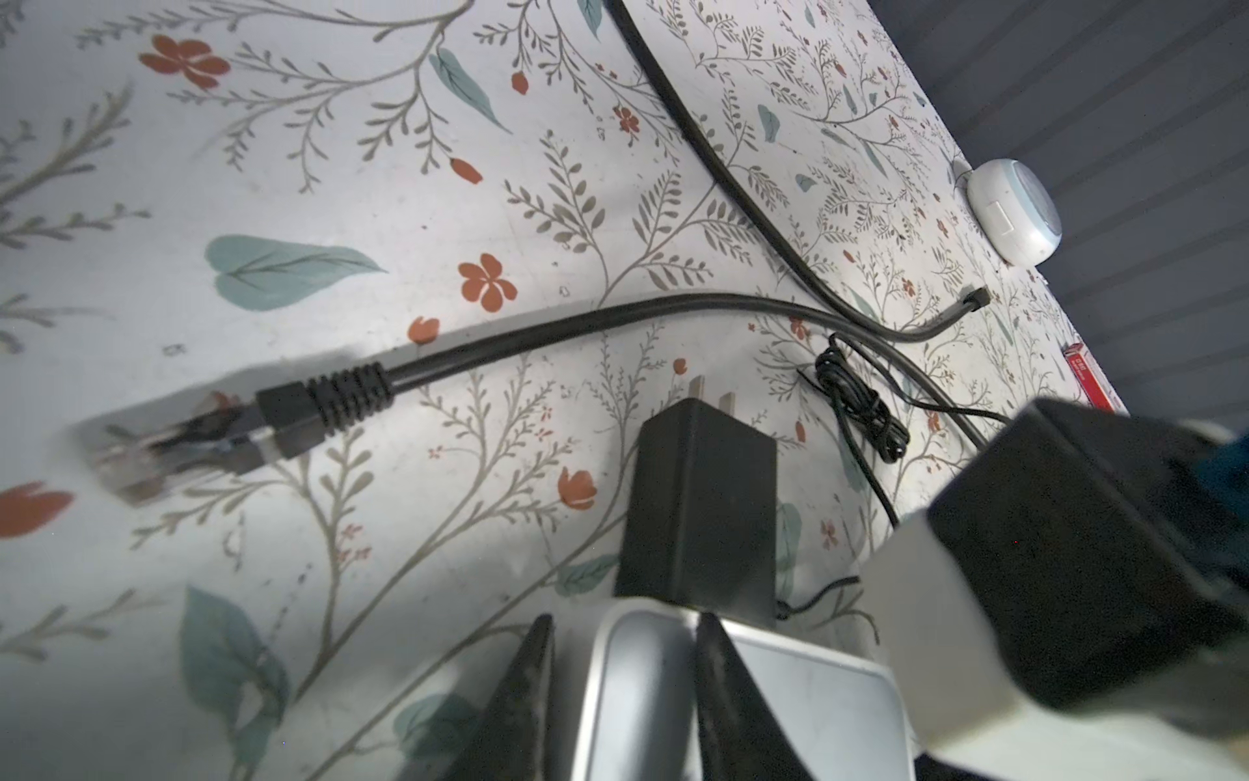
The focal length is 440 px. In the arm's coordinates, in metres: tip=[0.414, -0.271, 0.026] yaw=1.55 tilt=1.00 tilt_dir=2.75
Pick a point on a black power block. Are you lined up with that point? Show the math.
Black power block: pixel (700, 527)
Where the gripper would land, going straight down: (620, 644)
Error right in the picture ≈ 0.017 m
Error up in the picture ≈ 0.022 m
Picture right, in the arm's axes = (cos(yaw), sin(yaw)) = (cos(1.55), sin(1.55)) = (0.021, 1.000)
Picture up, in the arm's axes = (-sin(yaw), cos(yaw)) = (-1.000, 0.021)
Move = error right * picture right + error up * picture up = 0.017 * (0.021, 1.000) + 0.022 * (-1.000, 0.021) = (-0.022, 0.017) m
Goal = tip + move = (0.414, -0.271) + (-0.022, 0.017) = (0.392, -0.254) m
Length of the move = sqrt((-0.022)^2 + 0.017^2) = 0.028 m
Lined up (within 0.02 m)? 0.028 >= 0.02, so no
